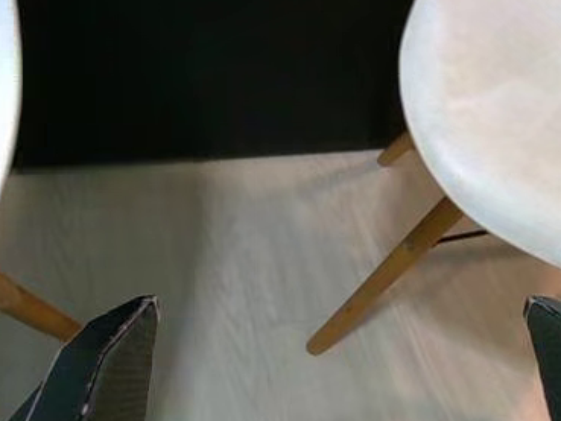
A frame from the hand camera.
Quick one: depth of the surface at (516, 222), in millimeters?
370mm
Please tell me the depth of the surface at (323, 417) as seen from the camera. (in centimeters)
70.9cm
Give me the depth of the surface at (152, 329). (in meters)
0.108m
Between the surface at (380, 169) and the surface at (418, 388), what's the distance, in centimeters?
36.7cm
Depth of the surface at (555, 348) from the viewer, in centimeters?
10.0cm
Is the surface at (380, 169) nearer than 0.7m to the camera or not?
No
